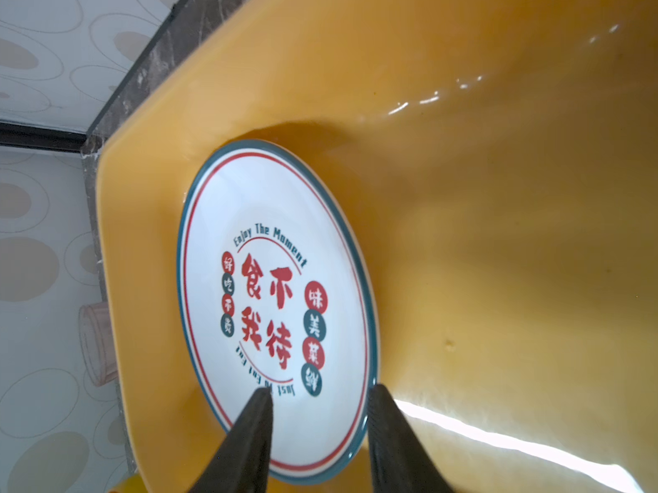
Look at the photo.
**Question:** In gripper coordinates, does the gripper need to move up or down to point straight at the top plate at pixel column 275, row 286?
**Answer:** down

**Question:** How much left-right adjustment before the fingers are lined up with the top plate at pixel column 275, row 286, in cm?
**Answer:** left by 2.8 cm

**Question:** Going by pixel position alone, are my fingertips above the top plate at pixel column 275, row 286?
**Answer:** no

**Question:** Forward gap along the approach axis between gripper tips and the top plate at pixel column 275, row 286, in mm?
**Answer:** 92 mm

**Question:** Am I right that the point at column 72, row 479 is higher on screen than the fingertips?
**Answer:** no

